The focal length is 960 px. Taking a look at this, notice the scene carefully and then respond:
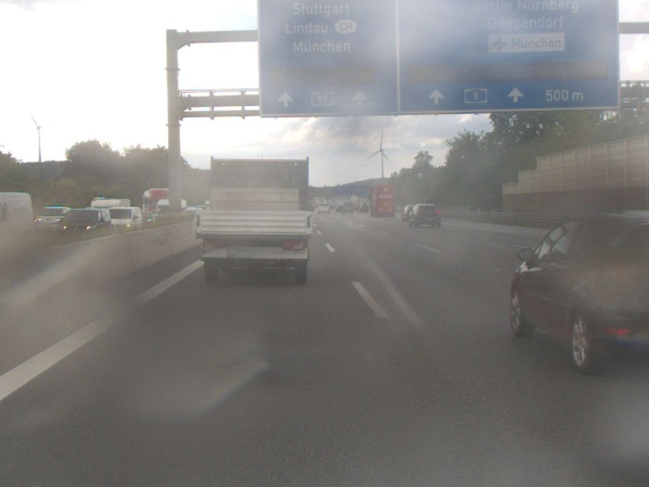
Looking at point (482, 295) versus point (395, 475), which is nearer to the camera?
point (395, 475)

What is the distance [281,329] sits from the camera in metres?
12.0

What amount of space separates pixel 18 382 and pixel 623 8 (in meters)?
42.1

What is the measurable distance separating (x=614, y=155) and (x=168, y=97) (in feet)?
111

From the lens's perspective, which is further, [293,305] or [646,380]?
[293,305]

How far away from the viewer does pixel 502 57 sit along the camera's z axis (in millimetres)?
45289

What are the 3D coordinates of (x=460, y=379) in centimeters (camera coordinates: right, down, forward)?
(123, 116, 874)

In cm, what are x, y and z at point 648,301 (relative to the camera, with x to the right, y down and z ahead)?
(238, 40, 712)

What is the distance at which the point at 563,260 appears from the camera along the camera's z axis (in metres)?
9.41

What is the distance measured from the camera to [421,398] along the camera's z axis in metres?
7.72

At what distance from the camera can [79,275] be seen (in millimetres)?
16237

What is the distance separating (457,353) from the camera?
33.4ft

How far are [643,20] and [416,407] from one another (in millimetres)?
41226

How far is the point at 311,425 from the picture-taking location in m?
6.72

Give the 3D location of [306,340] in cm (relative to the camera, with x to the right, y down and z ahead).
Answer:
(-20, 105, 1093)

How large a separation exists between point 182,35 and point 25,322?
35.9 m

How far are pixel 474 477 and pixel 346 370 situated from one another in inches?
138

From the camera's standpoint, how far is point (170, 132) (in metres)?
46.7

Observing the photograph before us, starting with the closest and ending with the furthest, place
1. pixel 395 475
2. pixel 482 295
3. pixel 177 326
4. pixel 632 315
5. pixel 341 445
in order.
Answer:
pixel 395 475 → pixel 341 445 → pixel 632 315 → pixel 177 326 → pixel 482 295

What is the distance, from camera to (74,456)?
592 centimetres

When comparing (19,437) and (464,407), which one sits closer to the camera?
(19,437)

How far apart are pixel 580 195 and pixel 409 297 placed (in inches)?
2395

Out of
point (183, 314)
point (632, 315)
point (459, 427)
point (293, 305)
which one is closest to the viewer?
point (459, 427)
